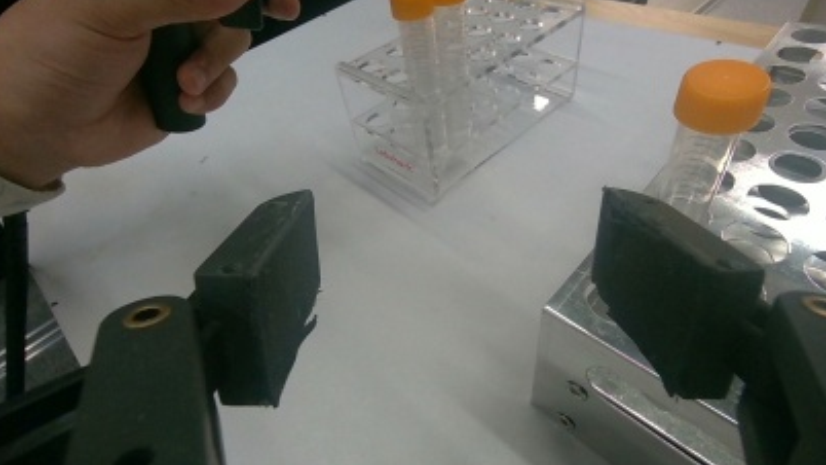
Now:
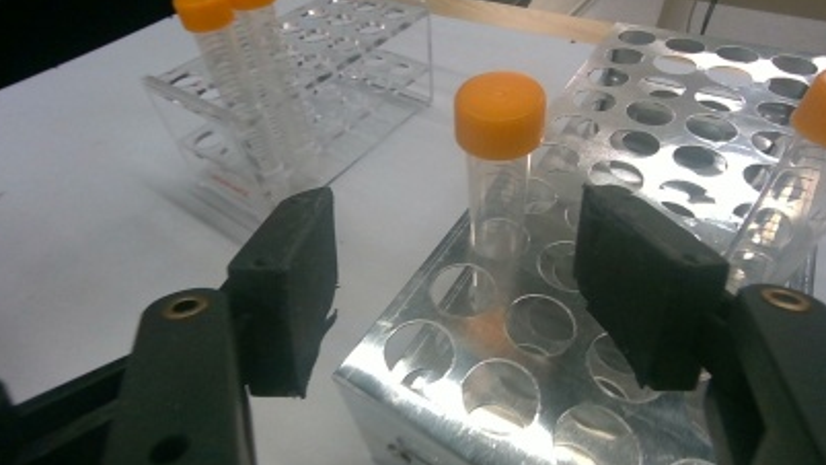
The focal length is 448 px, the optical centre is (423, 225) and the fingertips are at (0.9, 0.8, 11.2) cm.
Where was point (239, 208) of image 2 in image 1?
[398, 182]
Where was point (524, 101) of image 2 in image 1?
[751, 84]
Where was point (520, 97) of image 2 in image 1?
[746, 80]
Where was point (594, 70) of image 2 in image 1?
[765, 68]
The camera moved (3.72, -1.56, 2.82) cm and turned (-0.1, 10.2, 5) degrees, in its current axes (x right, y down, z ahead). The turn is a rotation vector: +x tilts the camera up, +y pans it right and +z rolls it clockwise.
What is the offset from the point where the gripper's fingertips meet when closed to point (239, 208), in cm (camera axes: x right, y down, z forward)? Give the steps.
In image 1: (398, 182)
Lens distortion: small
Corrected for the turn = (398, 182) rotated by (0.1, -10.2, -5) degrees = (313, 186)
Disparity in x = 313 - 239 = 74 px
Pixels from centre = 313 - 423 = -110 px
Depth = (focal length × move right - pixels from centre × move ahead) / disparity = (448 × 3.72 - (-110) × 2.82) / 74 = (1666.56 - (-310.2)) / 74 = 1976.76 / 74 = 26.7 cm
Right of the camera = (x - centre x) × depth / focal length = (239 - 423) × 26.7 / 448 = -11.0 cm
Down from the camera = (y - centre y) × depth / focal length = (208 - 225) × 26.7 / 448 = -1.0 cm
From the fingertips = (right, down, depth) - fingertips = (-11.0, -1.0, 26.7) - (0.9, 0.8, 11.2) = (-11.9, -1.8, 15.5) cm
Between the fingers? no
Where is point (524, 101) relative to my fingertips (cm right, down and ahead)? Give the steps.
In image 1: (751, 84)
Lens distortion: small
Corrected for the turn = (751, 84) rotated by (0.1, -10.2, -5) degrees = (630, 75)
Disparity in x = 630 - 524 = 106 px
Pixels from centre = 630 - 423 = 207 px
Depth = (focal length × move right - pixels from centre × move ahead) / disparity = (448 × 3.72 - 207 × 2.82) / 106 = (1666.56 - 583.74) / 106 = 1082.82 / 106 = 10.2 cm
Right of the camera = (x - centre x) × depth / focal length = (524 - 423) × 10.2 / 448 = 2.3 cm
Down from the camera = (y - centre y) × depth / focal length = (101 - 225) × 10.2 / 448 = -2.8 cm
From the fingertips = (right, down, depth) - fingertips = (2.3, -2.8, 10.2) - (0.9, 0.8, 11.2) = (1.4, -3.6, -1.0) cm
Between the fingers? no
